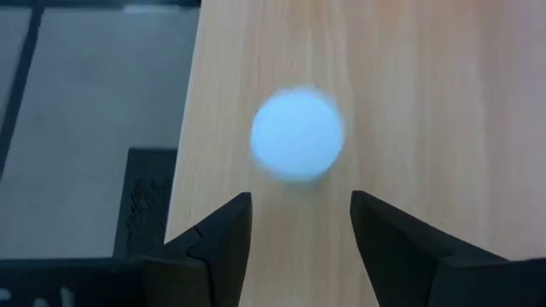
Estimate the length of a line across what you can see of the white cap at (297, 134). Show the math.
Real size ≈ 2.5 cm
Edges: (251, 134), (344, 134)
Apparent size = 344 - 251 = 93 px
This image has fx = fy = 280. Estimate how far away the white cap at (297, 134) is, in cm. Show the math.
Depth = focal length · real size / apparent size = 280 · 2.5 / 93 = 7.5 cm
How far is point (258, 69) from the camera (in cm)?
14.5
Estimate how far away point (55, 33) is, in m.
1.36
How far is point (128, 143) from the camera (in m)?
1.20
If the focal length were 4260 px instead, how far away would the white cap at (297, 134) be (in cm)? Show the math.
Depth = focal length · real size / apparent size = 4260 · 2.5 / 93 = 114.5 cm
